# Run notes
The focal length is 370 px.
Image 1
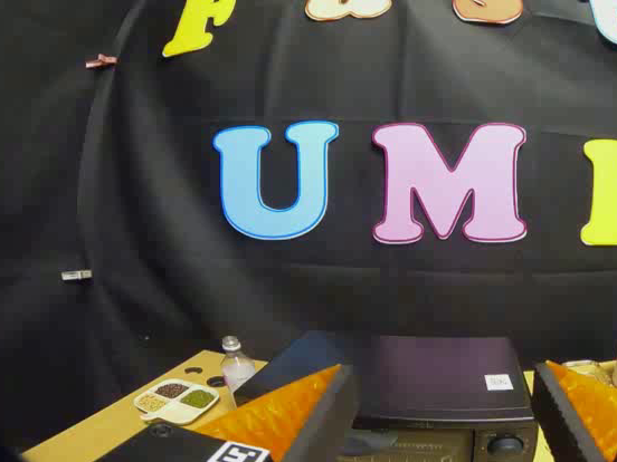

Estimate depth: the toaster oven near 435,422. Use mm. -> About 296 mm.
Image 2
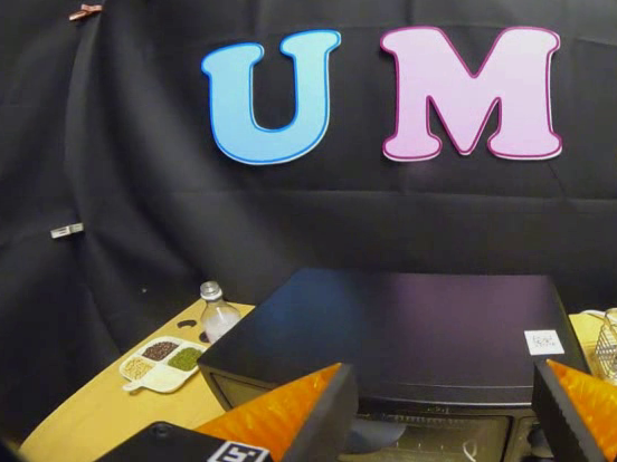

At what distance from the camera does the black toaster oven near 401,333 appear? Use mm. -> Looks like 306 mm.
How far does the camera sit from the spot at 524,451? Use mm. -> Roughly 199 mm from the viewpoint.
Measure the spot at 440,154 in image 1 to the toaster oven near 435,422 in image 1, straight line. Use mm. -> It comes to 677 mm.
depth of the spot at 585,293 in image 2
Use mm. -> Maybe 629 mm.
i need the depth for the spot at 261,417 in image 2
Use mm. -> It's about 105 mm away.
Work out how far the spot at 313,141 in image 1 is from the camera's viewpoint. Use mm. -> I'd estimate 869 mm.
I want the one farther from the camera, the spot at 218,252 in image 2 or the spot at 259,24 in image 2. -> I think the spot at 218,252 in image 2.
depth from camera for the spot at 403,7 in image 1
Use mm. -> The spot at 403,7 in image 1 sits about 781 mm away.
